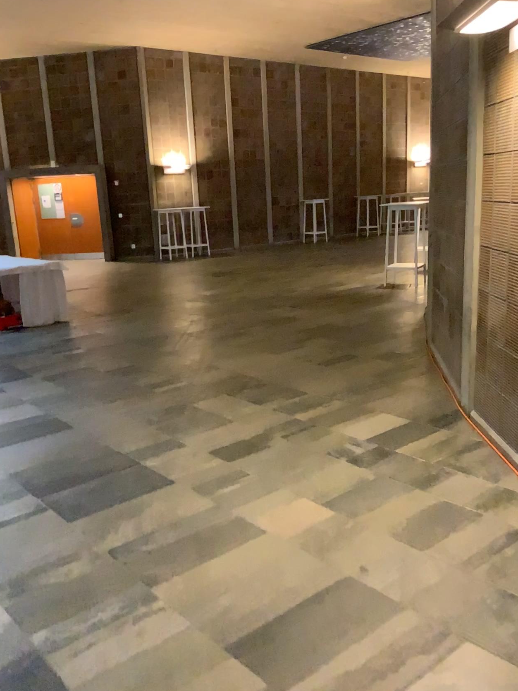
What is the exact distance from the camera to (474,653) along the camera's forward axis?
206cm

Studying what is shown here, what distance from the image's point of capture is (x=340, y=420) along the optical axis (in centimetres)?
417

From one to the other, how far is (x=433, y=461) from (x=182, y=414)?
1697 mm

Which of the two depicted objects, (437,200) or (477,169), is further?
(437,200)

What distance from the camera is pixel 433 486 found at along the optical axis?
3214 mm

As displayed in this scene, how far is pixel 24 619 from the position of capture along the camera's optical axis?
2.34 m

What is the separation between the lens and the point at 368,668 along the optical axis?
79.2 inches

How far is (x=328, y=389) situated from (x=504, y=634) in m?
2.72

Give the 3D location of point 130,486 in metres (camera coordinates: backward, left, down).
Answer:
(-3.37, 0.66, 0.72)

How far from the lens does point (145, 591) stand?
97.0 inches

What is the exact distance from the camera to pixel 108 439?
401 cm

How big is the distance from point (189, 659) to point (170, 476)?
4.66ft

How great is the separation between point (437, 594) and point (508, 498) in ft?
2.90

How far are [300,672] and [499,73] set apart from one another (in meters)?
3.02

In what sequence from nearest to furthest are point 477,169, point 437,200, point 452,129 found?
point 477,169 → point 452,129 → point 437,200

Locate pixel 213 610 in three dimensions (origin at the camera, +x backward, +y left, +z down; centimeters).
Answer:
(-234, 16, 94)

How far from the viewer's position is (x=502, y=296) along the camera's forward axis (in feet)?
11.5

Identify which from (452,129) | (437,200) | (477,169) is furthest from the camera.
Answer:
(437,200)

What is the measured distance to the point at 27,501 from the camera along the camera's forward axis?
3245 mm

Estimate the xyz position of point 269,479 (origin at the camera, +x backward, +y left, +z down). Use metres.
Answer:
(-3.37, -0.05, 0.68)

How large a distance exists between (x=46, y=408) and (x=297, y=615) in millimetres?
2901

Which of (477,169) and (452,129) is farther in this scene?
(452,129)
